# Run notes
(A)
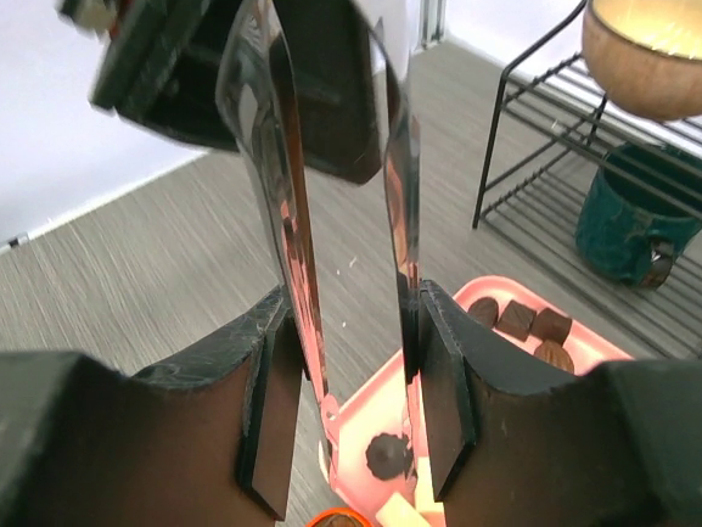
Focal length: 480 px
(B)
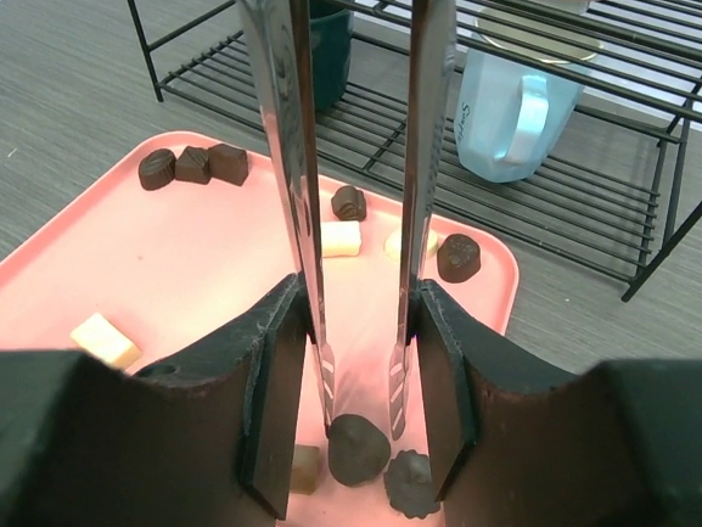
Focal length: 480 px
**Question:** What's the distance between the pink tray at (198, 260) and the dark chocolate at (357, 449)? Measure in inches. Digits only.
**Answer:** 6.6

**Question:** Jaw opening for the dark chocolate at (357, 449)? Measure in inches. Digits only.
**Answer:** 1.2

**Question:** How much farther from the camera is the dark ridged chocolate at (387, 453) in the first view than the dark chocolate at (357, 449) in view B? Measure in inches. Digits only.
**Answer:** 3.4

